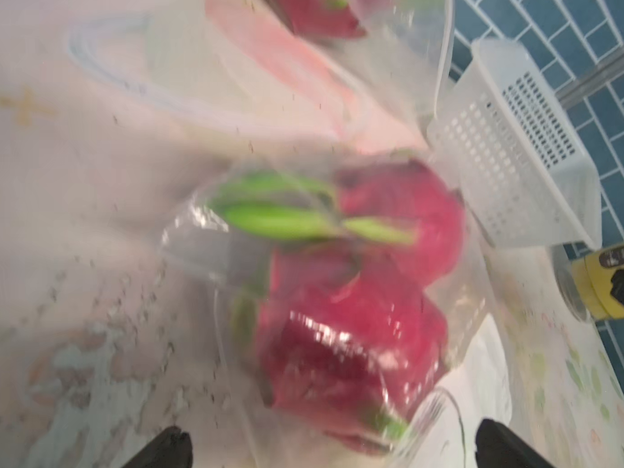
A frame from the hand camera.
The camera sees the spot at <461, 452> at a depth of 15.2 cm.
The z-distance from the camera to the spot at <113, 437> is 13.7 cm.
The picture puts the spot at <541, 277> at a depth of 47.0 cm.
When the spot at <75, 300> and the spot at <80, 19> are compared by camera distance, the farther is the spot at <80, 19>.
